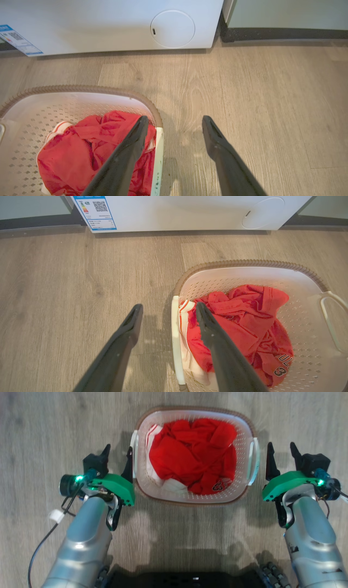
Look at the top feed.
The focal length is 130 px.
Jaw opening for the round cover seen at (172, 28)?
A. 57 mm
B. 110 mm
B.

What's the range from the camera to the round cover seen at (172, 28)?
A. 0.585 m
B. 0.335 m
B.

